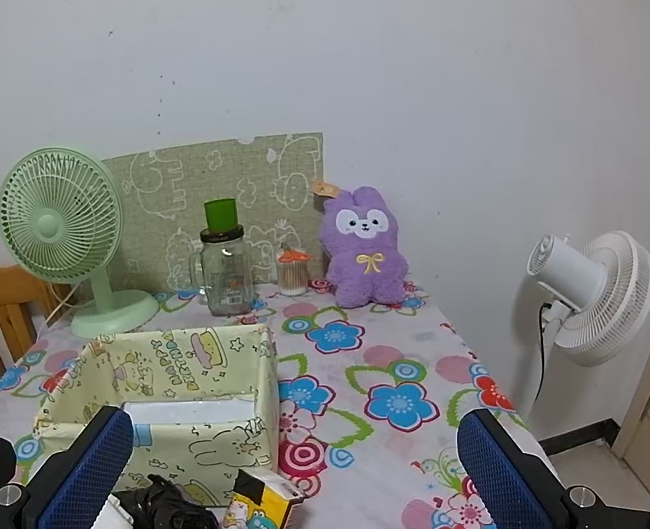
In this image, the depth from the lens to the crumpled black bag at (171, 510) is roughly 21.5 cm.
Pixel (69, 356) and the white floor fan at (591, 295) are 94.0 cm apart.
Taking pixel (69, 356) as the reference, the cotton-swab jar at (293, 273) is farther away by 17.1 cm.
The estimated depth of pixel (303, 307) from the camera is 65.0 cm.
